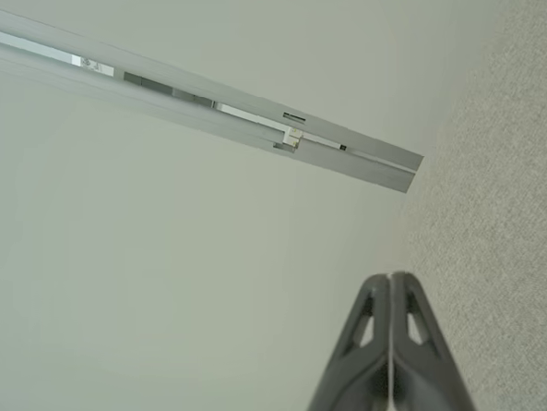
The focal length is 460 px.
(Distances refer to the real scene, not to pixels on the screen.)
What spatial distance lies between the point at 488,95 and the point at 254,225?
0.60 m

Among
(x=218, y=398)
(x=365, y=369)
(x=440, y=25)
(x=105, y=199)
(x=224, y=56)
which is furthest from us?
(x=218, y=398)

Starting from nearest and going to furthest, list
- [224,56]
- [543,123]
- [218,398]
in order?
1. [543,123]
2. [224,56]
3. [218,398]

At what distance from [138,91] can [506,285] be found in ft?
2.21

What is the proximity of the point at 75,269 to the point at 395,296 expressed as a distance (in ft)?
3.15

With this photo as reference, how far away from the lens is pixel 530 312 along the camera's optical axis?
19.7 cm

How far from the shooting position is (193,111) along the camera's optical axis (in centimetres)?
77.8

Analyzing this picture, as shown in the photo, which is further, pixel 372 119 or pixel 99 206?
pixel 99 206

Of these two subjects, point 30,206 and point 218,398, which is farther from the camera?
point 218,398

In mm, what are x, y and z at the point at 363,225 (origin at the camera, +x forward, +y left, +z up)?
(851, -170, -38)

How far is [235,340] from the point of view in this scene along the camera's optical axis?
1026 millimetres

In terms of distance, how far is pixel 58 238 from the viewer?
0.92 metres

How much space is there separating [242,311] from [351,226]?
0.31 meters

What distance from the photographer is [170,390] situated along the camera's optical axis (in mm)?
1122

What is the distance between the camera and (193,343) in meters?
1.04

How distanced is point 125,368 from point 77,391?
0.482 feet

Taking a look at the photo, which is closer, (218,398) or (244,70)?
(244,70)

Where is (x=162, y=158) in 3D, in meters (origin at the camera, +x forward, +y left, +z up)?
(0.826, 0.178, 0.076)

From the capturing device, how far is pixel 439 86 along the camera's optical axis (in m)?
0.71

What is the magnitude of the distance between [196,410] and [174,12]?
0.90 metres

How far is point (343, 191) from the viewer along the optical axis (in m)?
0.82

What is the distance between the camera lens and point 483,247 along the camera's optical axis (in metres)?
0.25

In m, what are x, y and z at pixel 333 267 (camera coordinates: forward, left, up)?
(0.904, -0.119, -0.124)
